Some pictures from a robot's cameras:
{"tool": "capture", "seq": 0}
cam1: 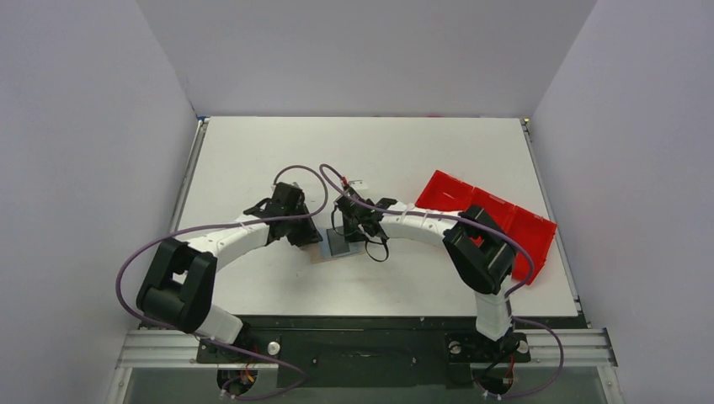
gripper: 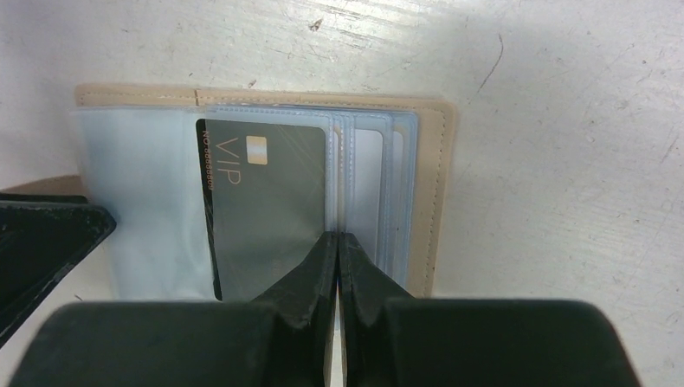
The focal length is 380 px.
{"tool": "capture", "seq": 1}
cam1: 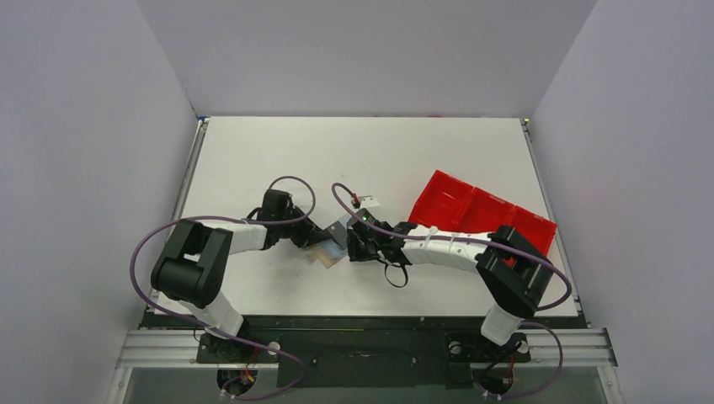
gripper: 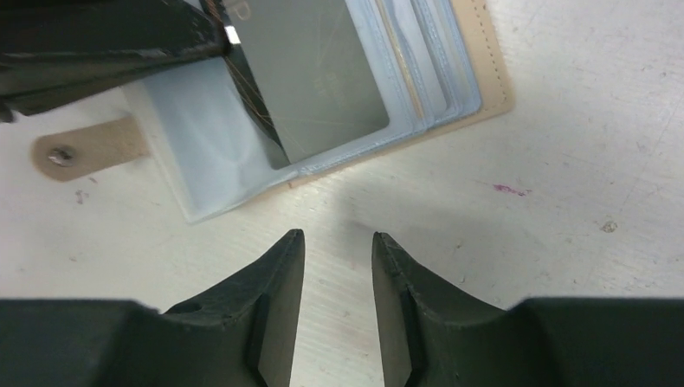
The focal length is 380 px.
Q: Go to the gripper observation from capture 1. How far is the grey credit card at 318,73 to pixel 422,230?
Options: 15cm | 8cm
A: 8cm
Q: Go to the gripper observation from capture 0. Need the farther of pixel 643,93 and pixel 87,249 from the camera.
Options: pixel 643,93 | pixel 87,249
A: pixel 87,249
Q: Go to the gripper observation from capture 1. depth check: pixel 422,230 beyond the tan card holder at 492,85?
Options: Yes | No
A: Yes
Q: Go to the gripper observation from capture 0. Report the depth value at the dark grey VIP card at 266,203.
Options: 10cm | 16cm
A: 16cm
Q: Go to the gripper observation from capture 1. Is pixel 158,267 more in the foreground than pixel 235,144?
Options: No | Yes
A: No
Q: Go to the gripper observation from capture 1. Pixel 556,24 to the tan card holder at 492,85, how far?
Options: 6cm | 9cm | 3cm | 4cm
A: 3cm
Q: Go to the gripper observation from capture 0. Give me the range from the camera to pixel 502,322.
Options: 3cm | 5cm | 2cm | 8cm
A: 3cm
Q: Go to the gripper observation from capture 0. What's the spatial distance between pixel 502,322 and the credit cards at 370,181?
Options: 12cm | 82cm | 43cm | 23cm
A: 12cm
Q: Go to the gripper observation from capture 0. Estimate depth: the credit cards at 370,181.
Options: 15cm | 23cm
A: 15cm
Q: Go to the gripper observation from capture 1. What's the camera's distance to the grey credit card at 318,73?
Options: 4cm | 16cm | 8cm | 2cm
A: 16cm
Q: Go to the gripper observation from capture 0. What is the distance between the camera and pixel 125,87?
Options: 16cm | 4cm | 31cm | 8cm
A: 16cm
